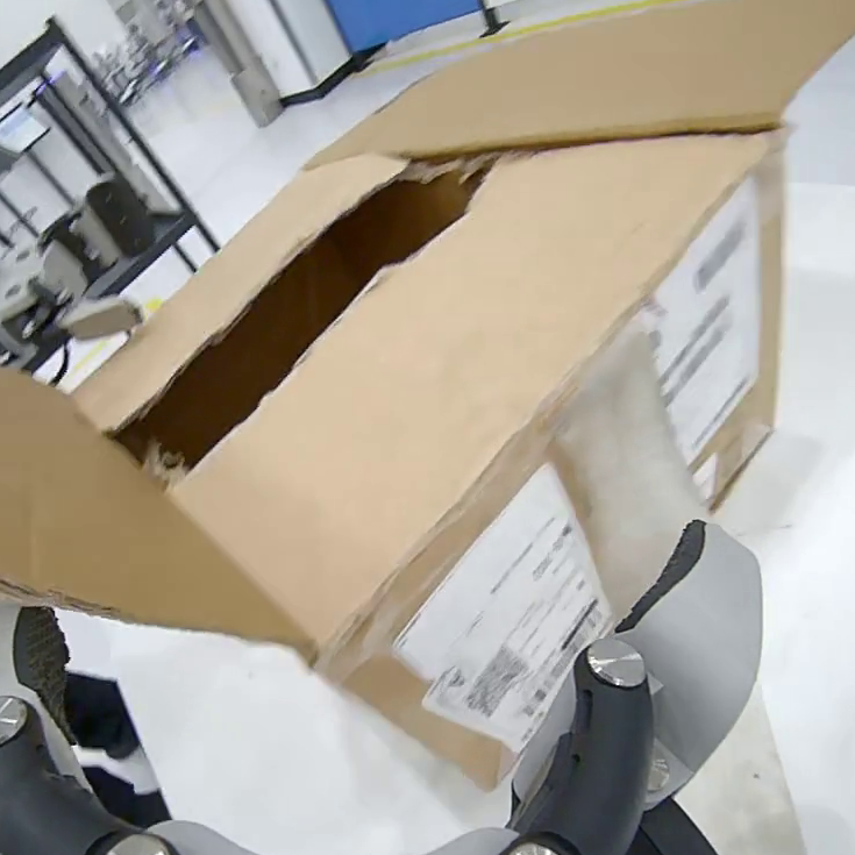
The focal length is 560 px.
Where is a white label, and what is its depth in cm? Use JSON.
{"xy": [521, 605], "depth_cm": 20.5}
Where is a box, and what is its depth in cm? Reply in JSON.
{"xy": [392, 442], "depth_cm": 19.1}
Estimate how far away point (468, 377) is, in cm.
19.1
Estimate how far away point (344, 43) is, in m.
3.823
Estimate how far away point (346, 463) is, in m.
0.197
